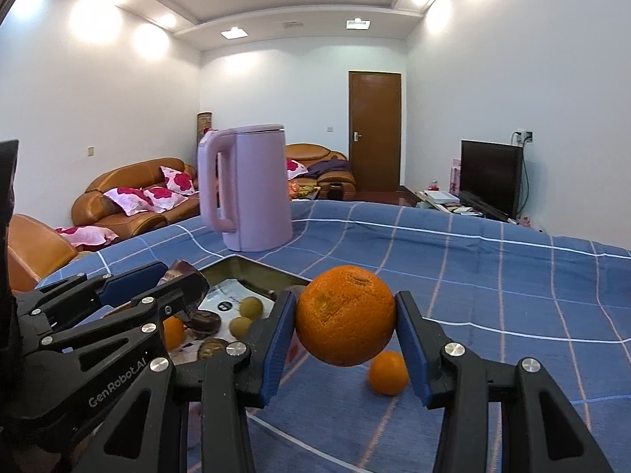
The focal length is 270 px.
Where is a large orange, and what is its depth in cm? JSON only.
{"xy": [345, 316], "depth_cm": 10.0}
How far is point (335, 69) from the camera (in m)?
3.846
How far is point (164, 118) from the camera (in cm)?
293.0
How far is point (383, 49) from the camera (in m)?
3.762
